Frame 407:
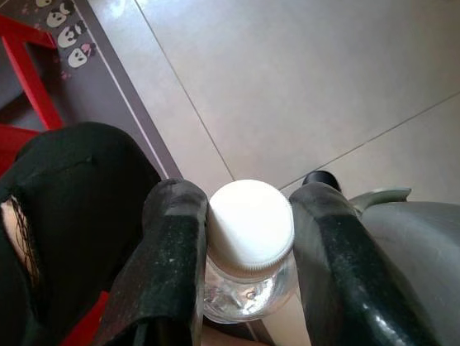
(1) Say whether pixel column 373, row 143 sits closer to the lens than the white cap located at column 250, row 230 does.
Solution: nope
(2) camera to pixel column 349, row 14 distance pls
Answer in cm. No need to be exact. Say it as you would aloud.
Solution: fifty-nine centimetres
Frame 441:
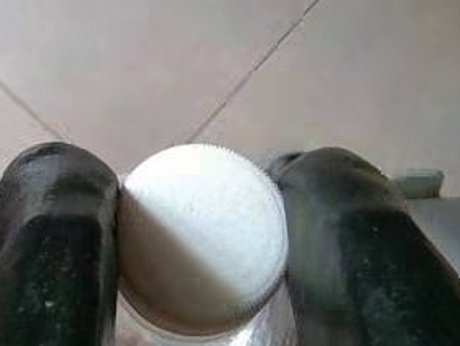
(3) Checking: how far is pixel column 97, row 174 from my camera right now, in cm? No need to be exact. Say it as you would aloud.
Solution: nine centimetres
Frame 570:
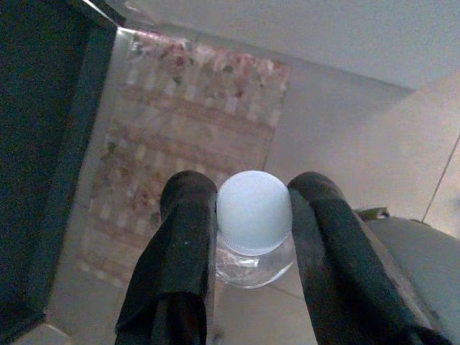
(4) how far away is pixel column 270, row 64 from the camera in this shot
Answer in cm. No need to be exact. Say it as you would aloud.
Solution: sixty-three centimetres
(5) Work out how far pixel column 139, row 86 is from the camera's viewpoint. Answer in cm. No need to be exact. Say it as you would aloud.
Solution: seventy centimetres
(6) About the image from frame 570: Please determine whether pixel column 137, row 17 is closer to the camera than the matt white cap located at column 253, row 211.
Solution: nope
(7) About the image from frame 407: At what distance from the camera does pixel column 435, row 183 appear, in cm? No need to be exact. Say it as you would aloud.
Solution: fifty-seven centimetres
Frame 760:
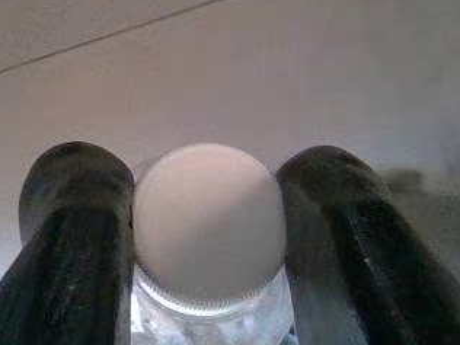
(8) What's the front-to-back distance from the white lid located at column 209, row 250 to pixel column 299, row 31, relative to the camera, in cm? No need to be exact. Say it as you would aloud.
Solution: fifty-five centimetres
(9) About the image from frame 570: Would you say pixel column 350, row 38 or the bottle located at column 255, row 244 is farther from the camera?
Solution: pixel column 350, row 38
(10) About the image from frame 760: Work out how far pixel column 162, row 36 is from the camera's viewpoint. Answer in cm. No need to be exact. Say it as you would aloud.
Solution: sixty-six centimetres
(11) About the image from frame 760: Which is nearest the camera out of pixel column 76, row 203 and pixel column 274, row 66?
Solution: pixel column 76, row 203
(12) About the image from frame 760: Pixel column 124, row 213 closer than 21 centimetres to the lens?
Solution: yep
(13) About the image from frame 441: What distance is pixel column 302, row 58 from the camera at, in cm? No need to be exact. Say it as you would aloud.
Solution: sixty-two centimetres
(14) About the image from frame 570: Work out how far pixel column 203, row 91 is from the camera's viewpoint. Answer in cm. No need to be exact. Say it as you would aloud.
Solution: sixty-seven centimetres
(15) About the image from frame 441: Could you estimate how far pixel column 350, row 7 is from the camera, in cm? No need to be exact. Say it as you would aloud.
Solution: sixty-one centimetres
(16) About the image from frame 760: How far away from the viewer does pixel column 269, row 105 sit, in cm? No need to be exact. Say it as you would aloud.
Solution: sixty-six centimetres
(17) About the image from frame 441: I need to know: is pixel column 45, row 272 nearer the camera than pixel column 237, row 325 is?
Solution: yep
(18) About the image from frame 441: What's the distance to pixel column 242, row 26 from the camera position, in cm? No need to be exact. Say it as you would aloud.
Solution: sixty-one centimetres
